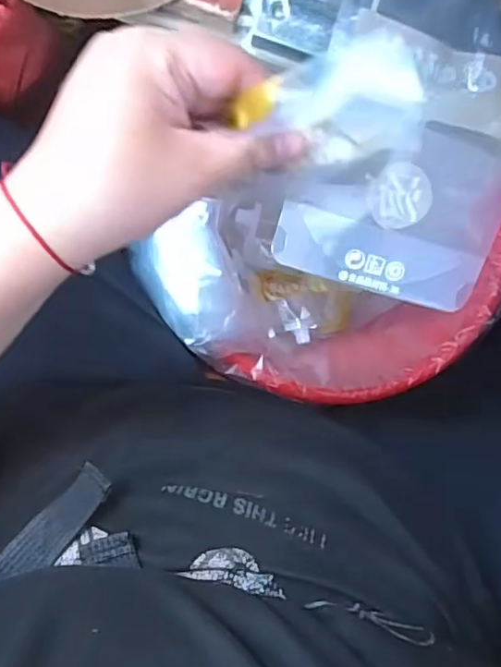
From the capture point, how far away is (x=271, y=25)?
0.353 m

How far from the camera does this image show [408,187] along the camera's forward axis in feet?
1.010

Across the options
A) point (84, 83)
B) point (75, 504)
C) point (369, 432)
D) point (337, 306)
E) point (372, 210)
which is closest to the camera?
point (84, 83)

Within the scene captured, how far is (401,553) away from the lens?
0.315 meters

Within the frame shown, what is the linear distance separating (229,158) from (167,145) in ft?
0.102

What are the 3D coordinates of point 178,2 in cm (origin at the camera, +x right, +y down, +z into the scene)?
(-4.1, -19.1, 34.3)

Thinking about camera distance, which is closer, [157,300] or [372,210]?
[372,210]

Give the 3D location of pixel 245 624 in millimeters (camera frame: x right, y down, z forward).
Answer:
(-2, 118, 222)

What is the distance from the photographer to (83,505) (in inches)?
11.09

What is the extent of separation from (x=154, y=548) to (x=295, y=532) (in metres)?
0.073

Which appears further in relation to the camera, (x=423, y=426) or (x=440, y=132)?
(x=423, y=426)

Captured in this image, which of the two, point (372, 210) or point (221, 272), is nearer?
point (372, 210)

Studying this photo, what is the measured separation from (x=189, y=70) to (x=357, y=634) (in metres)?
0.246

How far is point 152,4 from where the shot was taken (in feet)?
1.121

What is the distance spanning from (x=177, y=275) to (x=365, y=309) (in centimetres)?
30.7

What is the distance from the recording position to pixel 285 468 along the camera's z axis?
1.121ft

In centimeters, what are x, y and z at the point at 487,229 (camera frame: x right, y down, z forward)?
(13.1, -5.7, 31.4)

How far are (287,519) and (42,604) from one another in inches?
5.16

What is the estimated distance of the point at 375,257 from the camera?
31.8 centimetres

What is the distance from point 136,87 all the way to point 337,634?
237mm

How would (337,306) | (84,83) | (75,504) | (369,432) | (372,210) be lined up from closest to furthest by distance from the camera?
(84,83) → (75,504) → (372,210) → (369,432) → (337,306)

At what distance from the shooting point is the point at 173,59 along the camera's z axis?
23.4cm

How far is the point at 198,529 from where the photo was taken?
0.284 meters
